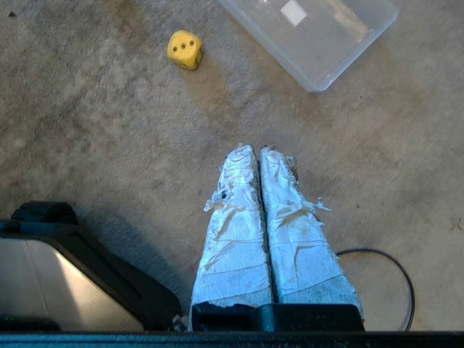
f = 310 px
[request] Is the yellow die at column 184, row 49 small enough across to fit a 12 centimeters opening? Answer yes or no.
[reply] Yes.
